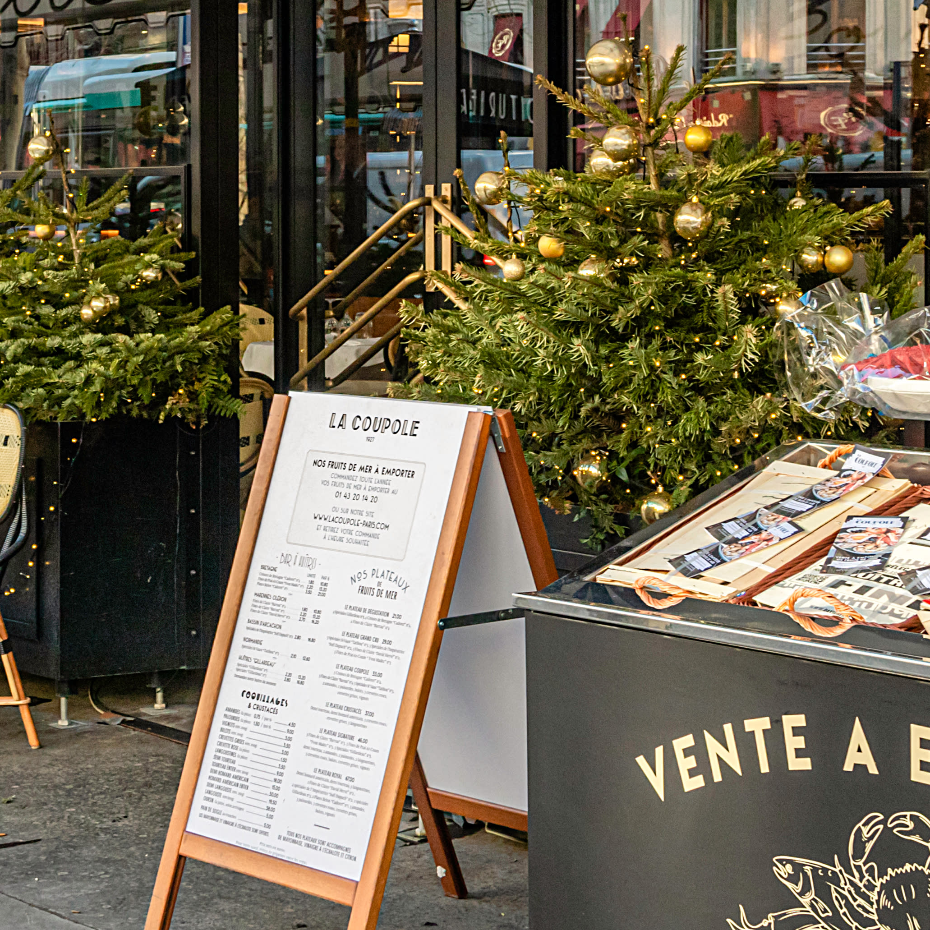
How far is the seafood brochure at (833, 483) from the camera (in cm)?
464.8
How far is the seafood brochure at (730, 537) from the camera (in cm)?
446.5
